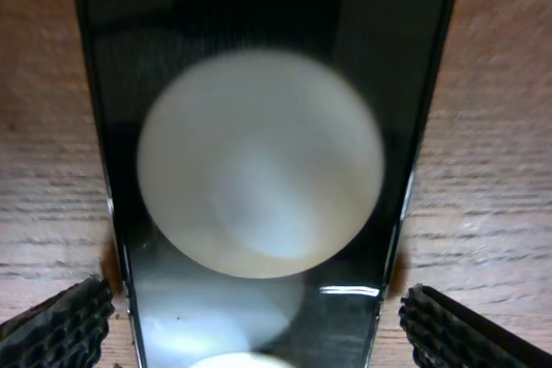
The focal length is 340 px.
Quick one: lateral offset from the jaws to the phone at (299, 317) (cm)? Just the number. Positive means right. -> 1.1
